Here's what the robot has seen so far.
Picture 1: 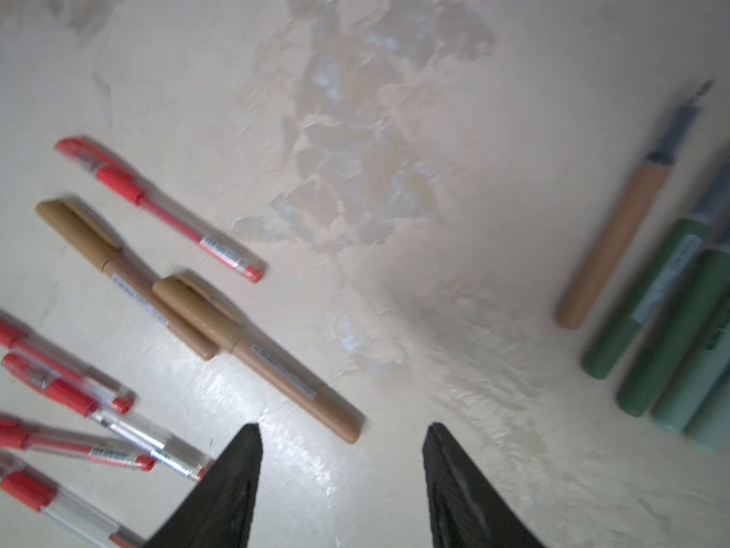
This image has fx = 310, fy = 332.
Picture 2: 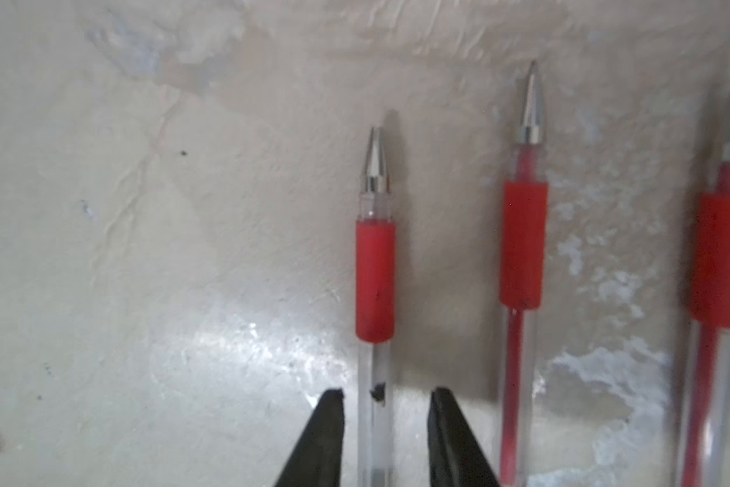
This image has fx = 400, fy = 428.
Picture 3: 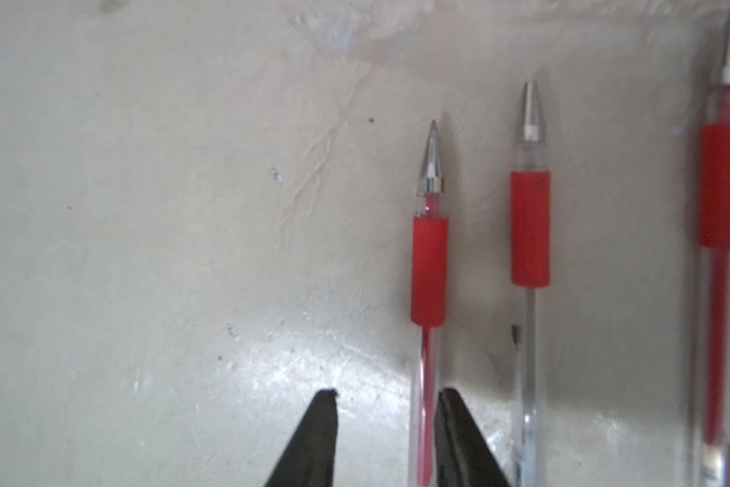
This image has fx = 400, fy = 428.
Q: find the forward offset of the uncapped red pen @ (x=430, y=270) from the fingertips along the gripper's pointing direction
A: 3.1 cm.
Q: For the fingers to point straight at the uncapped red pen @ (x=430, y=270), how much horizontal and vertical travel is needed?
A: Right 1.4 cm, up 1.7 cm.
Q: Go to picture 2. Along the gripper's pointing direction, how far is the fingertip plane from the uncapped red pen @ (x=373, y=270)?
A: 2.2 cm.
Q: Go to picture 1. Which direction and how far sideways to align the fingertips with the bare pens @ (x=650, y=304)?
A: Right 14.4 cm.
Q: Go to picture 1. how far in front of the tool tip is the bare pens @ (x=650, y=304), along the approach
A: 5.7 cm.
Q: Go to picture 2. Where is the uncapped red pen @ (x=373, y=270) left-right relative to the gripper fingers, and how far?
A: Left 0.2 cm.
